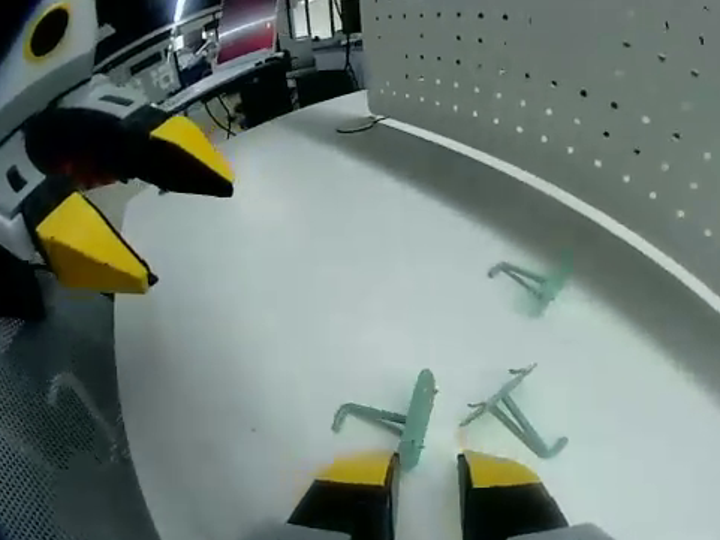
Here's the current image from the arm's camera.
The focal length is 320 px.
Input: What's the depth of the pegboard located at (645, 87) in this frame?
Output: 4.6 in.
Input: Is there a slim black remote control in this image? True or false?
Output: False.
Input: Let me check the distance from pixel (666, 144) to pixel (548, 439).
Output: 8.1 in.
